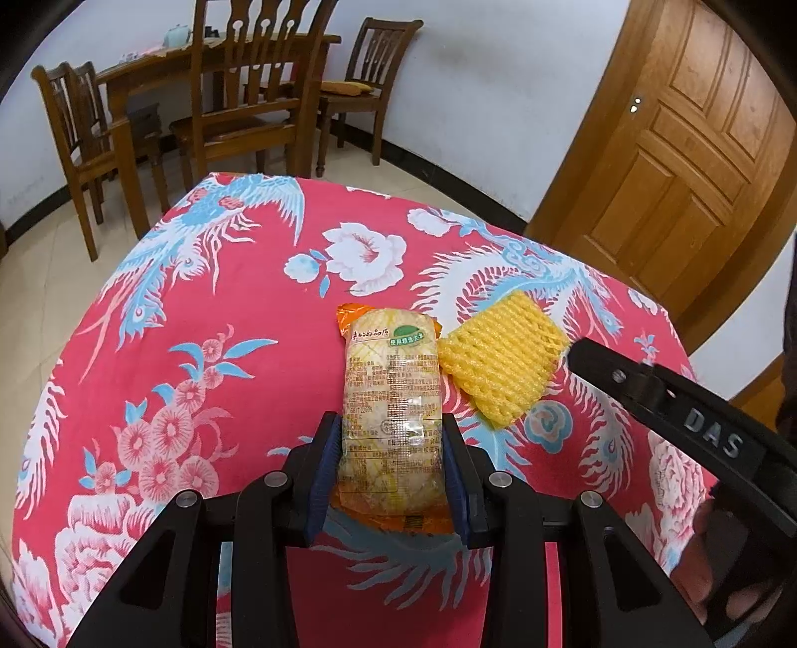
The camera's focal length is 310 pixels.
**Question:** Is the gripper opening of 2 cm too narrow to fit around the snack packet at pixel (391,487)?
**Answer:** Yep.

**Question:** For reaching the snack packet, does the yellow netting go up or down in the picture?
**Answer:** down

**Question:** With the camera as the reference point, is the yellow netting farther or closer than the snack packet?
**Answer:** farther

